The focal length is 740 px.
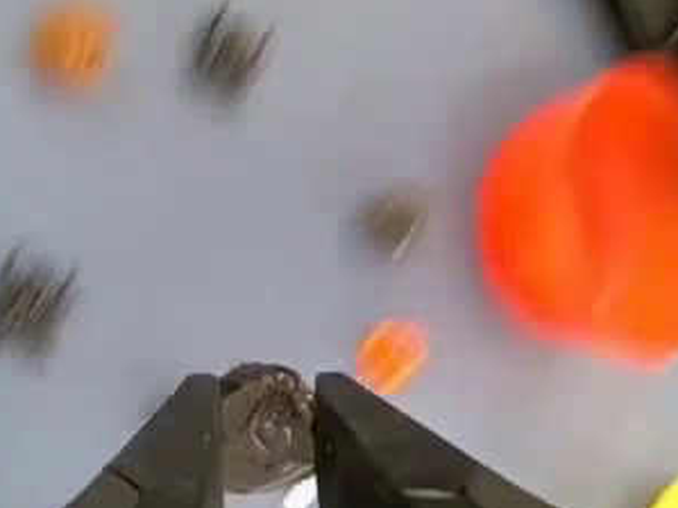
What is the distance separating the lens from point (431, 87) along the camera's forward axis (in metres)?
0.323

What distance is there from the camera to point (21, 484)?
20.7cm

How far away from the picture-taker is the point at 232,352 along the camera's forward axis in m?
0.256

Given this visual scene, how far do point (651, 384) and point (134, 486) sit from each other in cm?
38.5

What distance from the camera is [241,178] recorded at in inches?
10.31

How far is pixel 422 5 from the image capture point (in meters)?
0.322

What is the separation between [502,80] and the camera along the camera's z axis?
35.0 centimetres

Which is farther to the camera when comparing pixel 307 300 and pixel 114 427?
pixel 307 300

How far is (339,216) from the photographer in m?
0.288

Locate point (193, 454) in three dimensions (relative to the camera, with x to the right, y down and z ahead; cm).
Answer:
(-1.5, 2.1, 7.6)

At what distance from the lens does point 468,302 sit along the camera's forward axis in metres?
0.329

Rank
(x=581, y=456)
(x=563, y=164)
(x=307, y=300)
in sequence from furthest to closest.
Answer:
1. (x=581, y=456)
2. (x=563, y=164)
3. (x=307, y=300)

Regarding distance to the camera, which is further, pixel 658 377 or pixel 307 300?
pixel 658 377

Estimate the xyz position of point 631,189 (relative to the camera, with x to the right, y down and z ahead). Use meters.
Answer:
(0.129, -0.029, 0.371)

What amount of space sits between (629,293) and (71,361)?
0.842 ft

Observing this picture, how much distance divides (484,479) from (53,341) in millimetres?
173

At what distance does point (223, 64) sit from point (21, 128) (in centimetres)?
7.3
